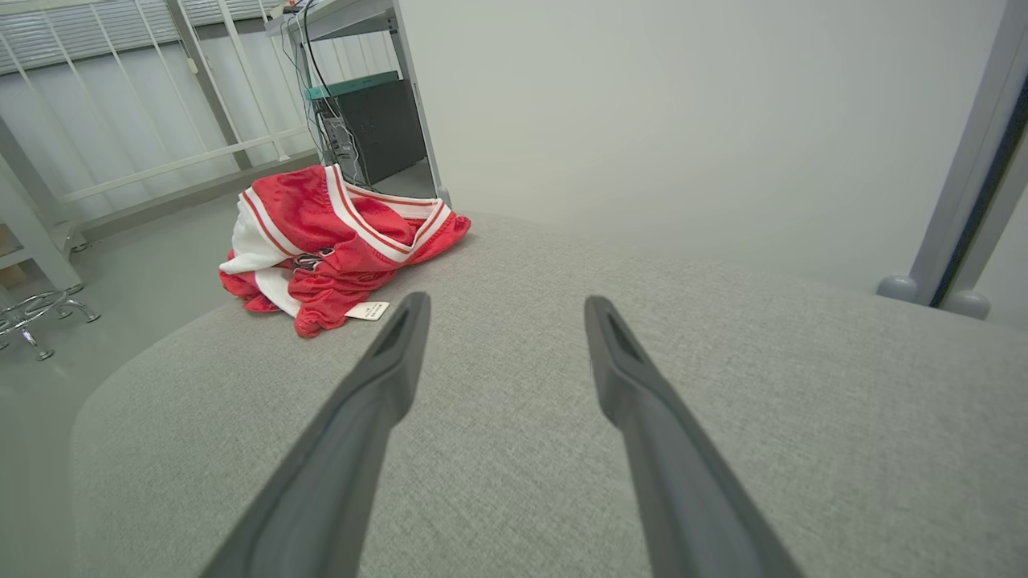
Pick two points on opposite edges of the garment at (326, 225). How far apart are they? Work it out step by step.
Physical size ≈ 12.5 cm
Edge pixels: (289, 172), (373, 291)
Size in the image = √((373 − 289)² + (291 − 172)²) = 146 px
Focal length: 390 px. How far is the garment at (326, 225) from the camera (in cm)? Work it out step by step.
Distance = focal length × physical size / size in the image = 390 × 12.5 / 146 = 33.4 cm
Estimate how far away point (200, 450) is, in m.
0.255
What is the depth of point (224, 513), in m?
0.213
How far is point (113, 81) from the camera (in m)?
1.723
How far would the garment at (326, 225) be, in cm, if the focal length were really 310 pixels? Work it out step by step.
Distance = focal length × physical size / size in the image = 310 × 12.5 / 146 = 26.5 cm
